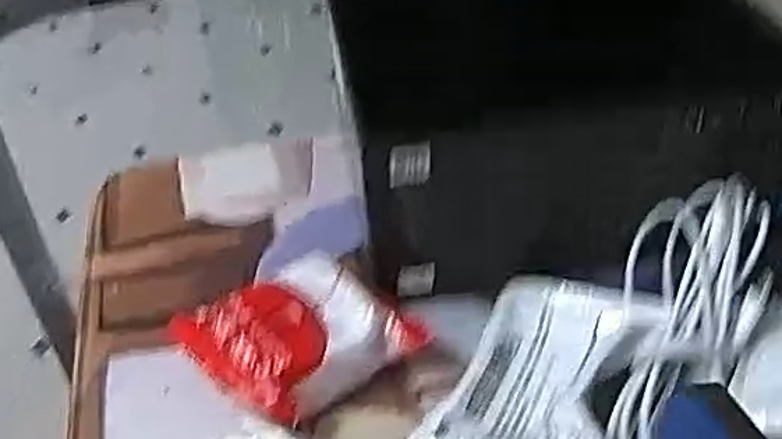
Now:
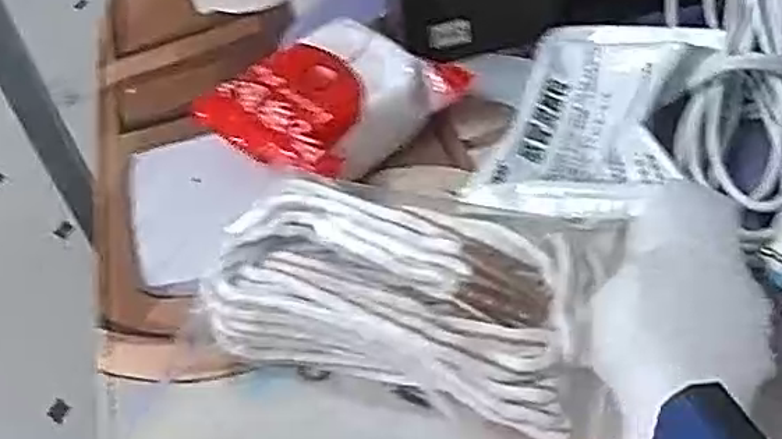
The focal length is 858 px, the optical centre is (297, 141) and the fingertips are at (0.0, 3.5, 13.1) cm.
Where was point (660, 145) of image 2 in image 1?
[593, 420]
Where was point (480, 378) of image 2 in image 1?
out of view
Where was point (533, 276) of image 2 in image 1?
out of view
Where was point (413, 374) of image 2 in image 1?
out of view
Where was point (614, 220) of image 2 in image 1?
out of view
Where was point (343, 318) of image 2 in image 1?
out of view
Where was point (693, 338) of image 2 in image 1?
out of view
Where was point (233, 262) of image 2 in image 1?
out of view
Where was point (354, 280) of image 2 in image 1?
out of view
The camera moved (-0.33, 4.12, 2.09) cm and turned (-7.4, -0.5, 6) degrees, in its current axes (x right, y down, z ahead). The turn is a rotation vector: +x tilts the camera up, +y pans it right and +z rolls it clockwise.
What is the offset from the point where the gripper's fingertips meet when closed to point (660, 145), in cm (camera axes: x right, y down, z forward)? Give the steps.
Match in image 1: (593, 420)
Lens distortion: too large to triangulate
Depth ≈ 21.5 cm
Right of the camera ≈ 9.7 cm
Down from the camera ≈ 0.1 cm
Offset = (right, down, depth) − fingertips = (9.7, 0.1, 21.5) − (0.0, 3.5, 13.1) = (9.7, -3.4, 8.4) cm
If I closed now, would that point be between the fingertips? no
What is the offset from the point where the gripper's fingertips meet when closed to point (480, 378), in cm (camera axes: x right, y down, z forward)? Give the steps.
Match in image 1: out of view, so can't triangulate
Depth ≈ 17.7 cm
Right of the camera ≈ 3.9 cm
Down from the camera ≈ 5.1 cm
Offset = (right, down, depth) − fingertips = (3.9, 5.1, 17.7) − (0.0, 3.5, 13.1) = (3.9, 1.6, 4.6) cm
If I closed now, would that point be between the fingertips? no
